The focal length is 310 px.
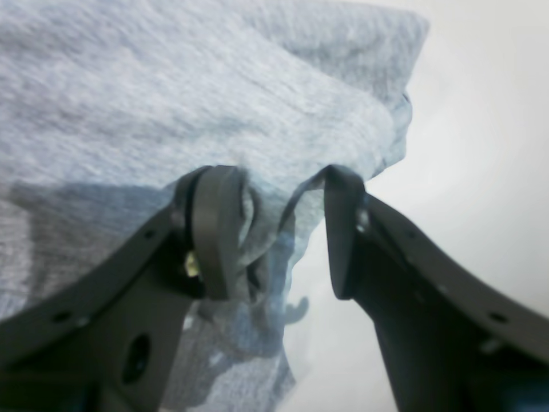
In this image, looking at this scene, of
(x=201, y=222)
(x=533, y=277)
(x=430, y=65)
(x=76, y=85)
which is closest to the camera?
(x=201, y=222)

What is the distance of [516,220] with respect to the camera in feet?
0.831

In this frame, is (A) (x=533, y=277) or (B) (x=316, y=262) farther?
(A) (x=533, y=277)

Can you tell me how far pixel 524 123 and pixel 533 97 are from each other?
0.020m

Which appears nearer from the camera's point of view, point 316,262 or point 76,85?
point 76,85

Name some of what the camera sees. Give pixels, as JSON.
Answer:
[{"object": "shirt", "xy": [161, 103]}]

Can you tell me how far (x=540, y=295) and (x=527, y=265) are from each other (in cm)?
4.2

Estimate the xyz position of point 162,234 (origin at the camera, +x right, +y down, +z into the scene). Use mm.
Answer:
(-29, 8, 84)

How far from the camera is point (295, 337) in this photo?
8.03 inches

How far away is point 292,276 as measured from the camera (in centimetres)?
19.2

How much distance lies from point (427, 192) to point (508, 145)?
84 mm

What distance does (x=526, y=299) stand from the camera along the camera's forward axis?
0.280 meters

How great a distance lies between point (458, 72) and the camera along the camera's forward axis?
0.655 ft

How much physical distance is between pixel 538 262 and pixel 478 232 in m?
0.093

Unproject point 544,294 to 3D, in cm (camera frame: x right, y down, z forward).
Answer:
(26.5, 8.7, 28.5)

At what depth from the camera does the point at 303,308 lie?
0.201 metres

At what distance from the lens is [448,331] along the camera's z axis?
55 millimetres

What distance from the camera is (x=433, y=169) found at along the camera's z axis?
0.694 feet
